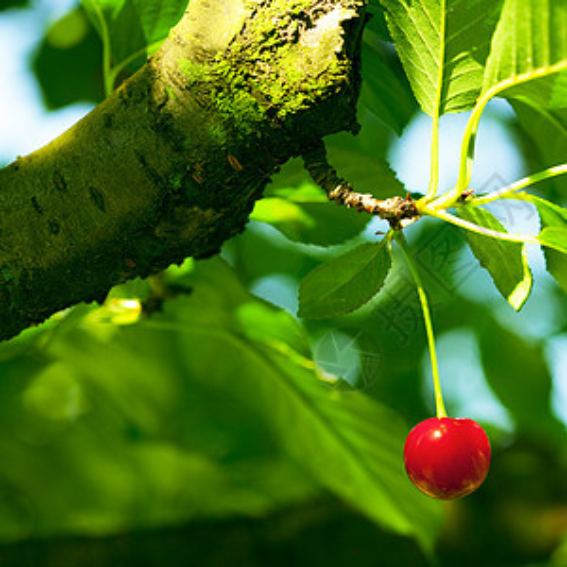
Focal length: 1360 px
Question: Under 600 mm from the camera, the thin stem at pixel 426,318?
Answer: yep

Question: Estimate the camera's range to the small branch knot at pixel 352,195. [mm]
Answer: about 304 mm

Question: From this vantage point, how far off is pixel 212,182 (mm)?
Answer: about 294 mm

Question: camera to the red cherry at pixel 446,458 distance pls
[mm]
Answer: about 310 mm

Question: Can you estimate how far the red cherry at pixel 446,458 is from pixel 129,216 (mm)?
Answer: about 90 mm

